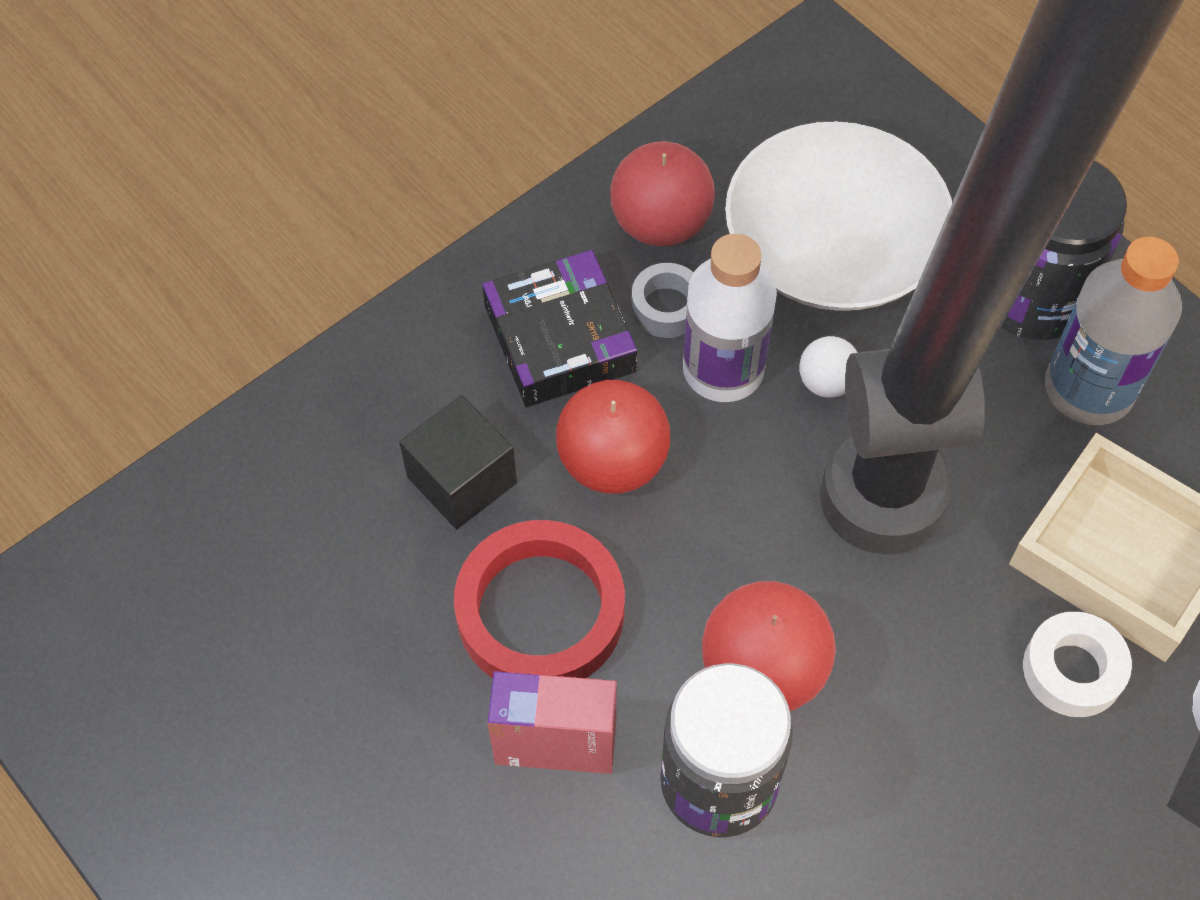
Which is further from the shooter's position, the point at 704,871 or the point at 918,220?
the point at 918,220

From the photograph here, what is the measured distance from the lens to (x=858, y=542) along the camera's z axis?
1.070m

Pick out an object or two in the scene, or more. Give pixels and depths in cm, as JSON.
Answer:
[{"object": "bottle", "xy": [729, 321], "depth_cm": 105.0}, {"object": "bowl", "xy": [839, 213], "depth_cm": 119.8}]

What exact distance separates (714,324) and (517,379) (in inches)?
5.73

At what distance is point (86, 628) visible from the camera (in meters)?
1.058

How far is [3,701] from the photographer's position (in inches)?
40.77

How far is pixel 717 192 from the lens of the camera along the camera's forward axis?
1.212m

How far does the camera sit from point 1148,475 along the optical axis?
107.1 centimetres

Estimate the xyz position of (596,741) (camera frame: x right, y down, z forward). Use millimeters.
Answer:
(-2, 163, 962)

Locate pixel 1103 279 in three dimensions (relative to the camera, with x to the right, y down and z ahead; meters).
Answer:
(0.303, -0.102, 1.035)

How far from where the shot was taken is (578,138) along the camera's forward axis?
6.841 ft

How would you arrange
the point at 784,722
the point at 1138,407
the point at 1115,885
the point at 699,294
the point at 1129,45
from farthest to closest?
the point at 1138,407
the point at 699,294
the point at 1115,885
the point at 784,722
the point at 1129,45

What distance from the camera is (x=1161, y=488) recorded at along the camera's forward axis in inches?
42.22

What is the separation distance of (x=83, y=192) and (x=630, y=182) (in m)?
1.113

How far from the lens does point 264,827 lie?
99.8 centimetres

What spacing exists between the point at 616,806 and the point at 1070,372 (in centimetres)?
39.6

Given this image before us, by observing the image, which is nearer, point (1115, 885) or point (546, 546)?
point (1115, 885)

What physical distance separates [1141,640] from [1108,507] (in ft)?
0.303
